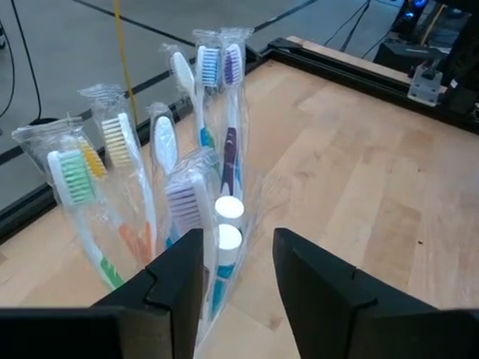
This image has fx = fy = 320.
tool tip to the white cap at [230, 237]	11.3 cm.
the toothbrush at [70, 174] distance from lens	14.4 cm.
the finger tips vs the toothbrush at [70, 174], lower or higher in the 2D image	Lower.
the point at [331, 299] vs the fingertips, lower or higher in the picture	Lower.
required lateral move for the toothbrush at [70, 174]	Left.
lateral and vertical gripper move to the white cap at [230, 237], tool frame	0.5 cm to the right, 5.5 cm down.
